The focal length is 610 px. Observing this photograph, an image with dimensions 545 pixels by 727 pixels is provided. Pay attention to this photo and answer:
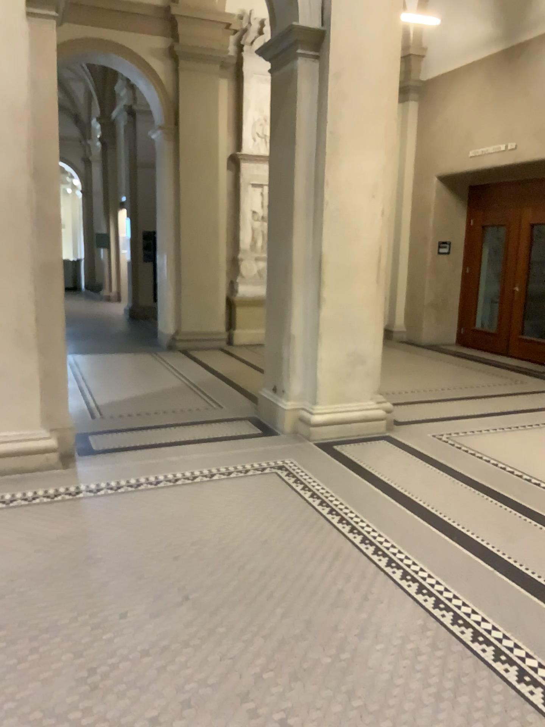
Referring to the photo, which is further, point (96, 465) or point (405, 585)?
point (96, 465)

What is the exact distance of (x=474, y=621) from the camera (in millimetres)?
2545

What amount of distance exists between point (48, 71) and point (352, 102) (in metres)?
2.23

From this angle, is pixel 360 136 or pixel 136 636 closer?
pixel 136 636

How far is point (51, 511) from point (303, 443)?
201 centimetres

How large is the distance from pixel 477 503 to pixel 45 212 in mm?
3298

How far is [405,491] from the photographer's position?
389 centimetres

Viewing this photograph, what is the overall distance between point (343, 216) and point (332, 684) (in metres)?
3.58

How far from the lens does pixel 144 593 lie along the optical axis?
8.89ft

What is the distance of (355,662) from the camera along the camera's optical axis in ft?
7.52

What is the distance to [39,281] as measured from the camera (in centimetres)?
405

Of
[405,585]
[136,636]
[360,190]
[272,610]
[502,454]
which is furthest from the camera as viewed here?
[360,190]

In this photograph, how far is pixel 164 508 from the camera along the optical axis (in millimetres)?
3598

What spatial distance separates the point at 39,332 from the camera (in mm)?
4105

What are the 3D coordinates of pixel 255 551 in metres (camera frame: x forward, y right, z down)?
(3.10, -0.08, 0.99)

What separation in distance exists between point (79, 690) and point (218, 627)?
58 cm

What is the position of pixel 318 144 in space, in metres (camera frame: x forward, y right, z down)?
(4.68, 0.36, -1.61)

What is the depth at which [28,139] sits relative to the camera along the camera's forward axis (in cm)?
389

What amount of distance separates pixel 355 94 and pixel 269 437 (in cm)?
279

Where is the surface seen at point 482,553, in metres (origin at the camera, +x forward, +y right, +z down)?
(3.11, 1.07, 1.01)

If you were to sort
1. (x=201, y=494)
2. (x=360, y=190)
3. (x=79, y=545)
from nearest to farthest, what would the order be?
(x=79, y=545) → (x=201, y=494) → (x=360, y=190)

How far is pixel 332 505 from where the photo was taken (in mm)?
3674
